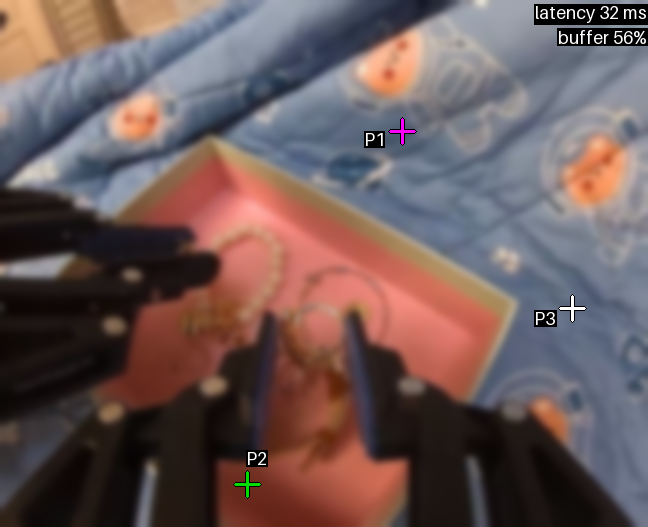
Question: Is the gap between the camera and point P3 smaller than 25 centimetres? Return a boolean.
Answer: True

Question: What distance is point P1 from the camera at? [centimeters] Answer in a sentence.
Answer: The depth at point P1 is 20.1 centimetres.

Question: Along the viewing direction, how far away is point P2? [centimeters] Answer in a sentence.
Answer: Point P2 has a depth from the camera of 14.1 centimetres.

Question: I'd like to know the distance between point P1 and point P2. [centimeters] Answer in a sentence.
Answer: Between point P1 and point P2, the distance is 21.9 centimetres.

